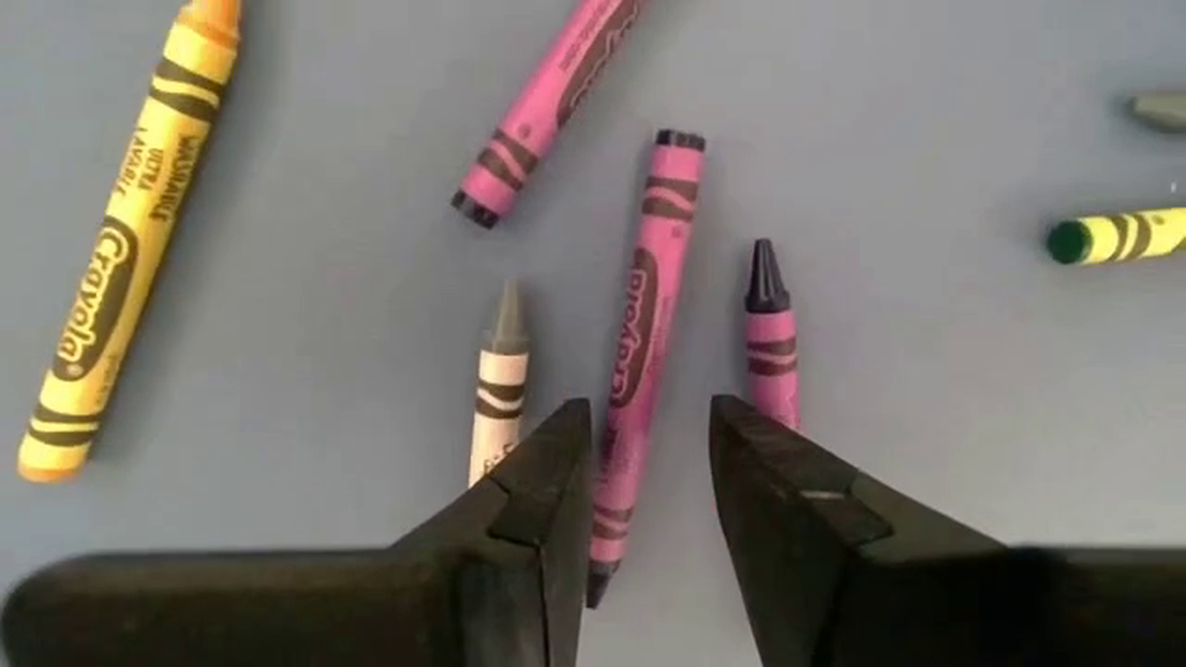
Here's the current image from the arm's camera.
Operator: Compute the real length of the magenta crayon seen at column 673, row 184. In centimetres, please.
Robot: 9.2 cm
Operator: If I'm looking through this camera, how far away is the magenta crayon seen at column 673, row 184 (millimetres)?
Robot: 101 mm
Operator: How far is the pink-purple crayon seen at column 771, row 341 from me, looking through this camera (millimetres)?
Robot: 107 mm
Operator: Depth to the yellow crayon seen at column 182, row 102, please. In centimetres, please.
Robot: 9.0 cm
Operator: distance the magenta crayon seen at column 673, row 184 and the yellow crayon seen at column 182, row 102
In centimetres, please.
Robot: 7.7 cm
